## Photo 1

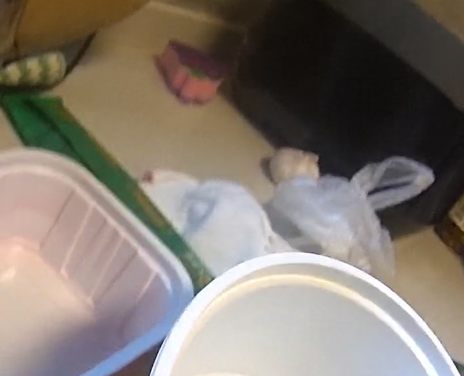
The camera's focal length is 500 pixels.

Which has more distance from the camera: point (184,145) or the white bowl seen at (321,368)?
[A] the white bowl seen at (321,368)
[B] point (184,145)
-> B
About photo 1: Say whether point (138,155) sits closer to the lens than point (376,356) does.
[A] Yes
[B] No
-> B
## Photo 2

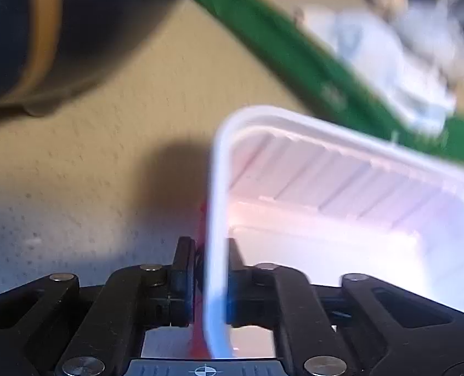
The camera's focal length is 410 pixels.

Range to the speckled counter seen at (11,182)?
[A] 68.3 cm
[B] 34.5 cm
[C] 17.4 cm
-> C
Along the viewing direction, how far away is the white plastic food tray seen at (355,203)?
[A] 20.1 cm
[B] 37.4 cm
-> A
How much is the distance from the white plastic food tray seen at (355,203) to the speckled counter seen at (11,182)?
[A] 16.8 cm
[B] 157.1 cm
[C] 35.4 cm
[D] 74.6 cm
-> A
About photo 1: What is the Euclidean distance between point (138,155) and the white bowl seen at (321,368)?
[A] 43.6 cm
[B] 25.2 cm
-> B
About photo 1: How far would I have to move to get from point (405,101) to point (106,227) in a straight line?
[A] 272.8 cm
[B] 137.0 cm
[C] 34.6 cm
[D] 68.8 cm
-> C
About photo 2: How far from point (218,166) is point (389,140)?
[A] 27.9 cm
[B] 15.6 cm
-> B
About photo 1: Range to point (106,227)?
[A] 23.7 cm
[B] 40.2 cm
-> A
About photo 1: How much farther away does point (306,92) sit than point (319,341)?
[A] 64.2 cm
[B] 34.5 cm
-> B
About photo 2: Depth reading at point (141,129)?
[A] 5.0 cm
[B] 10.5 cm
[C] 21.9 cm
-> C
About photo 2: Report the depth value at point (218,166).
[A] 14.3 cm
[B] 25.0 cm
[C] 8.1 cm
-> A
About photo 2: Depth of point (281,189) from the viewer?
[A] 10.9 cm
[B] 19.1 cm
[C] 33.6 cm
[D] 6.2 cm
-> B
